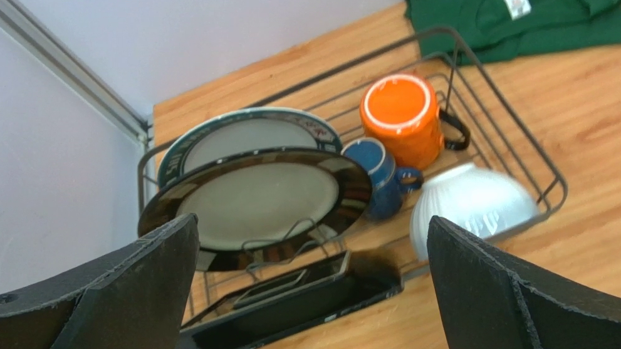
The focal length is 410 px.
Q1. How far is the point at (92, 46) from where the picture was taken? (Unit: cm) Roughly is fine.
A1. 60 centimeters

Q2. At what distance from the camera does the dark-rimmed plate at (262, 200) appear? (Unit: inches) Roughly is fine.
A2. 16 inches

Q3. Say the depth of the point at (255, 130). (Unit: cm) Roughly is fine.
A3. 40 centimeters

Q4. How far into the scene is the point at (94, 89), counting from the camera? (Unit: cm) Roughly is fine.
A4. 64 centimeters

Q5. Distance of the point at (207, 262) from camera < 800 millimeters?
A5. yes

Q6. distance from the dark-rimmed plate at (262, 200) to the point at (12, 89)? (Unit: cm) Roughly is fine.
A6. 36 centimeters

